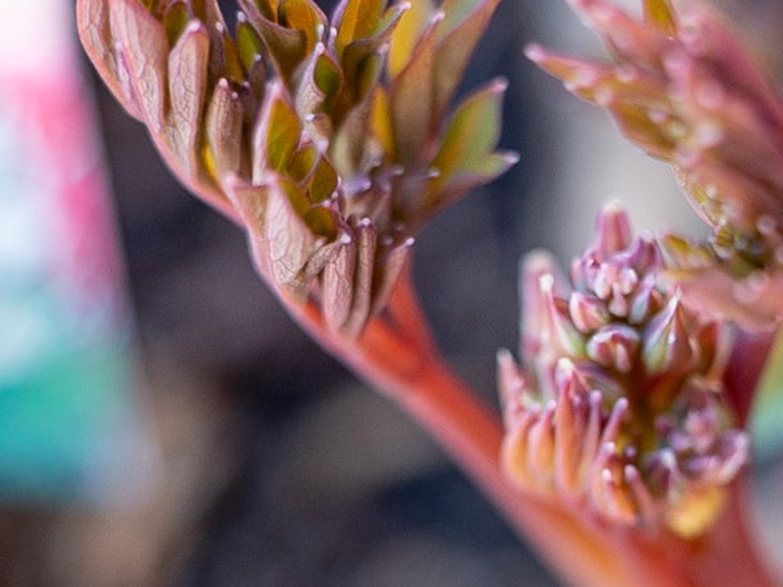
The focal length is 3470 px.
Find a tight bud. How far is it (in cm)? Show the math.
Location: (620, 388)
Opposite edges: (597, 217), (658, 529)
Span in pixels = √((658 - 597)² + (529 - 217)²) = 318 px
True span ≈ 1.7 cm
Distance from the camera = focal length × true span / span in pixels = 3470 × 1.7 / 318 = 18.6 cm
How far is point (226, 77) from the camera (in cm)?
17.6
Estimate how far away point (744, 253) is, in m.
0.187
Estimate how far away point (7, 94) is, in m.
0.247
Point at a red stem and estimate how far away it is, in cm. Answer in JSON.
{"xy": [560, 540], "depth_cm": 20.4}
